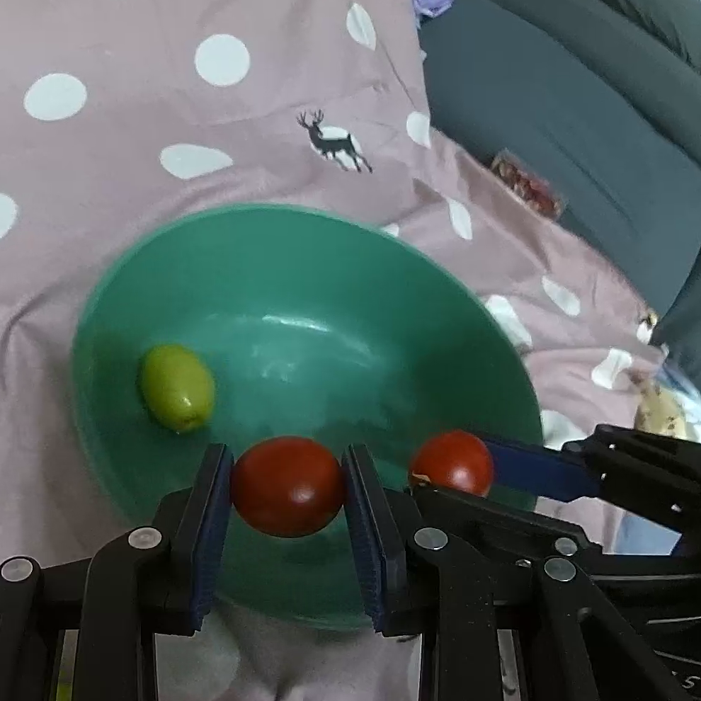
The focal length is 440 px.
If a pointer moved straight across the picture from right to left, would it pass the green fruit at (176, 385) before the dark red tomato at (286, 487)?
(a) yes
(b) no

(b)

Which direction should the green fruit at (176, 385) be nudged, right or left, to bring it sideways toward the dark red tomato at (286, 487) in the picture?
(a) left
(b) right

(b)

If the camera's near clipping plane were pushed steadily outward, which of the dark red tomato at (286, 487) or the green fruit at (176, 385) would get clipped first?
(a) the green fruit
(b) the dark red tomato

(b)

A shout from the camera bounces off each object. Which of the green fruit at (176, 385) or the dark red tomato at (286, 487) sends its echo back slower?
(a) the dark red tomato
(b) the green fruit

(b)

